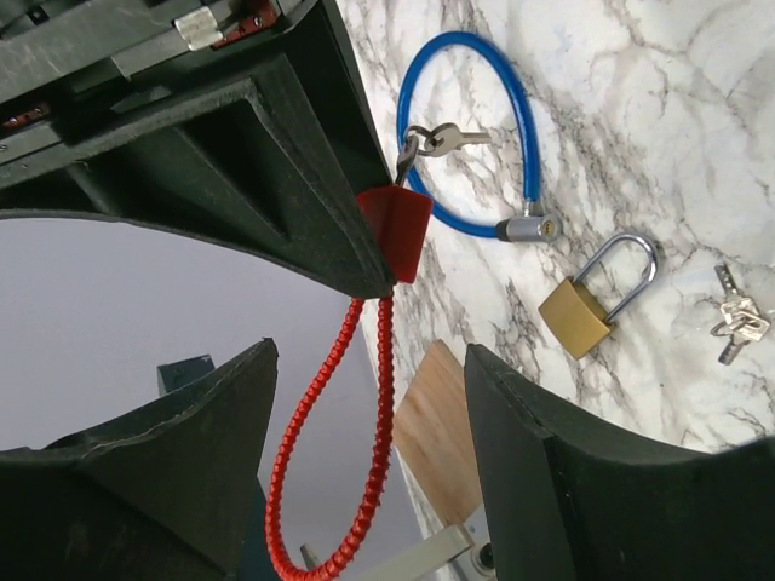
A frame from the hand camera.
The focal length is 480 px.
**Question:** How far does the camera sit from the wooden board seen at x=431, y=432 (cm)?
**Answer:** 62

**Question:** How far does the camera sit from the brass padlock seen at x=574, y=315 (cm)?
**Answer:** 39

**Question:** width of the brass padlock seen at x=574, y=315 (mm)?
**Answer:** 45

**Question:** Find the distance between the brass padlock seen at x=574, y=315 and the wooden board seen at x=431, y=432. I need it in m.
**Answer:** 0.30

